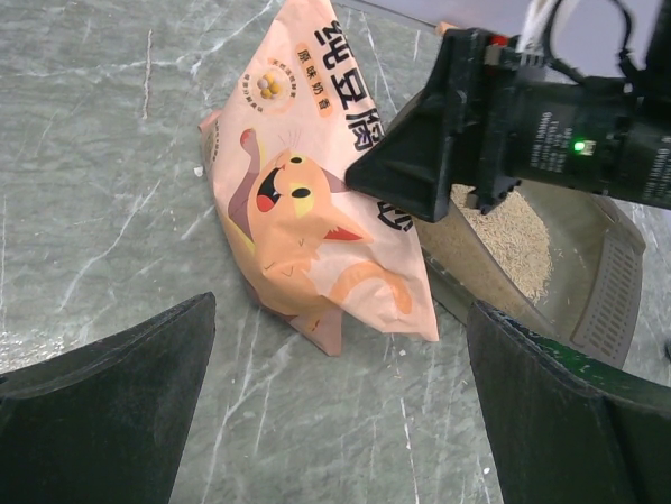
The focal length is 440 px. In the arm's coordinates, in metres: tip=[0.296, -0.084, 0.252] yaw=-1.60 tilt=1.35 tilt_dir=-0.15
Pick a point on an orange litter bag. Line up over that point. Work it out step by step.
Orange litter bag: at (322, 250)
Going straight down, the gripper lands at: (211, 391)
Gap right in the image ≈ 0.046 m
Gap up in the image ≈ 0.088 m
Image right, in the arm's axes = (cos(yaw), sin(yaw)) = (cos(-1.60), sin(-1.60)) = (-0.029, -1.000)
Image up, in the arm's axes = (-sin(yaw), cos(yaw)) = (1.000, -0.029)
Move = gap right × image right + gap up × image up = 0.046 × (-0.029, -1.000) + 0.088 × (1.000, -0.029) = (0.087, -0.049) m
New position = tip + move = (0.296, -0.084) + (0.087, -0.049) = (0.383, -0.133) m
Length of the move = √(0.087² + (-0.049)²) = 0.100 m
Lined up already (within 0.02 m)? 0.100 ≥ 0.02, so no
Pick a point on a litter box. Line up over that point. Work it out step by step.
Litter box: at (587, 310)
Going straight down, the gripper lands at: (211, 391)
Gap right in the image ≈ 0.364 m
Gap up in the image ≈ 0.100 m
Image right, in the arm's axes = (cos(yaw), sin(yaw)) = (cos(-1.60), sin(-1.60)) = (-0.029, -1.000)
Image up, in the arm's axes = (-sin(yaw), cos(yaw)) = (1.000, -0.029)
Move = gap right × image right + gap up × image up = 0.364 × (-0.029, -1.000) + 0.100 × (1.000, -0.029) = (0.089, -0.367) m
New position = tip + move = (0.296, -0.084) + (0.089, -0.367) = (0.385, -0.451) m
Length of the move = √(0.089² + (-0.367)²) = 0.378 m
Lined up already (within 0.02 m)? 0.378 ≥ 0.02, so no
